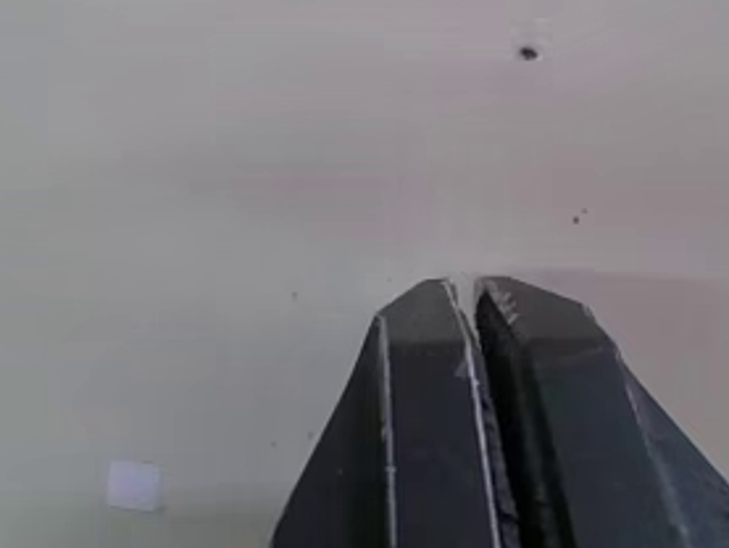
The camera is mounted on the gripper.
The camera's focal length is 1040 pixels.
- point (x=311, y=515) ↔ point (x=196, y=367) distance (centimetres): 4.6
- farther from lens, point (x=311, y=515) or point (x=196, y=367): point (x=196, y=367)
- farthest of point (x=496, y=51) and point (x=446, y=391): point (x=496, y=51)
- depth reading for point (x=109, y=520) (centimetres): 11.0
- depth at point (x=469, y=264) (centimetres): 11.6
